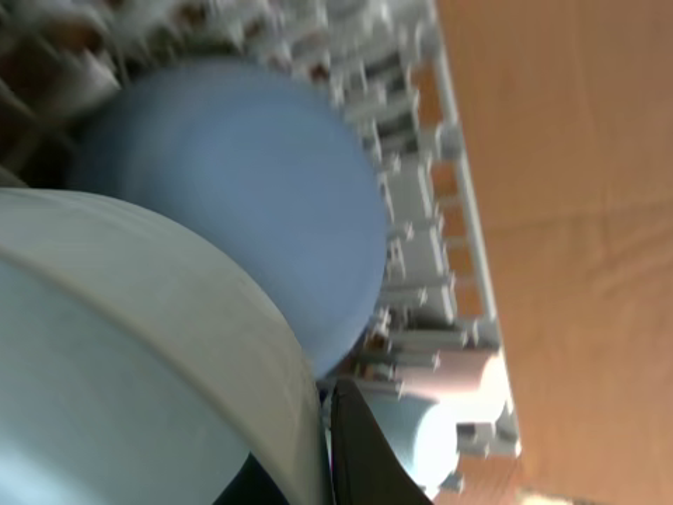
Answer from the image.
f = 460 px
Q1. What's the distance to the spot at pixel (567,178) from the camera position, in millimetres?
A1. 578

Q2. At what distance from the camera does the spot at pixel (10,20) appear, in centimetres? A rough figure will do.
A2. 23

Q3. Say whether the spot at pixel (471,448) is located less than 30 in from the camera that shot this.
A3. yes

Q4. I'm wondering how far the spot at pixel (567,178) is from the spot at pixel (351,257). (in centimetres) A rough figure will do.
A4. 43

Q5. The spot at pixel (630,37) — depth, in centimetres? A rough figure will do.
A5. 51

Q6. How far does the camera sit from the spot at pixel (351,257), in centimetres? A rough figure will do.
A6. 27

